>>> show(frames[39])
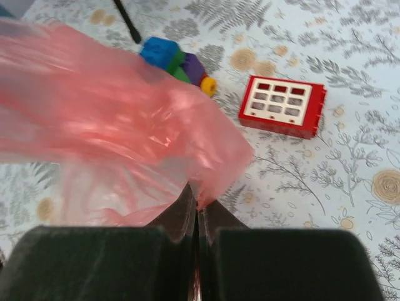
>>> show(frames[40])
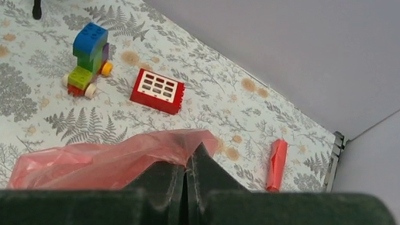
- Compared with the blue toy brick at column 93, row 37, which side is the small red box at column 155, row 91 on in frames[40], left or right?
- right
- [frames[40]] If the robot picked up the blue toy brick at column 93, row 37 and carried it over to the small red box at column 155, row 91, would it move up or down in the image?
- down
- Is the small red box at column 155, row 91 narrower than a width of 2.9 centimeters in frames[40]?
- no
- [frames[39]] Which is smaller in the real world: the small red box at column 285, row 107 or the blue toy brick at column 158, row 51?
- the blue toy brick
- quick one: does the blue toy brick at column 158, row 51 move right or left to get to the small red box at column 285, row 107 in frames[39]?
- right
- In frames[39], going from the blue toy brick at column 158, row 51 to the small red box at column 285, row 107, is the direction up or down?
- down
